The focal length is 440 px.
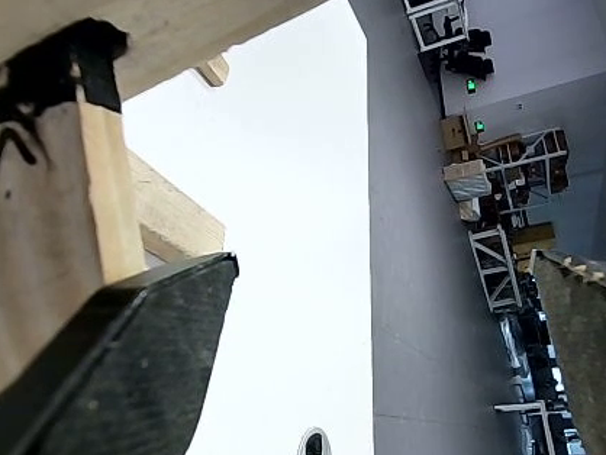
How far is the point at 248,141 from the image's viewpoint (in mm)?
372

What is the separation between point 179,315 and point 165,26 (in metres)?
0.057

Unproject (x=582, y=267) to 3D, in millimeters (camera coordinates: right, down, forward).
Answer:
(49, 7, 71)

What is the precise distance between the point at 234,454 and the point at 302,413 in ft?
0.267

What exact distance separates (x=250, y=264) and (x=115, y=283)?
26.0cm

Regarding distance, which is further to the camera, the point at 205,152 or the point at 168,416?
the point at 205,152

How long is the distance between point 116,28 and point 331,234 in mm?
385

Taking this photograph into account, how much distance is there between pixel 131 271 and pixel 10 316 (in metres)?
0.024

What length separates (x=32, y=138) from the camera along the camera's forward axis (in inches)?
3.30

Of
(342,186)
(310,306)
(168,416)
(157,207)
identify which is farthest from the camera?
(342,186)

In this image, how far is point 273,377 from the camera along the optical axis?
0.328 m

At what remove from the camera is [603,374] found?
6.5cm

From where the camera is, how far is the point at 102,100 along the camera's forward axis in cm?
8.4

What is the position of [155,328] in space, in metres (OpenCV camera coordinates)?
(-0.022, 0.015, 0.071)

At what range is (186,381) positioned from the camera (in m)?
0.080

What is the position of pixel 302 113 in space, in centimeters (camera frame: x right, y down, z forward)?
(0.0, -11.9, 47.0)

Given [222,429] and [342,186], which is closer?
[222,429]

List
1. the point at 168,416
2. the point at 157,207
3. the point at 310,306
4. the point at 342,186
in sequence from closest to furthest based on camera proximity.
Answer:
1. the point at 168,416
2. the point at 157,207
3. the point at 310,306
4. the point at 342,186

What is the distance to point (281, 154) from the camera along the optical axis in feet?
1.360

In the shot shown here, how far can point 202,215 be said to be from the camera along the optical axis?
0.299 meters

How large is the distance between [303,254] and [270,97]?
0.488 ft

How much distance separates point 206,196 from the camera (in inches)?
12.26

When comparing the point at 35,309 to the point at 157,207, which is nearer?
the point at 35,309
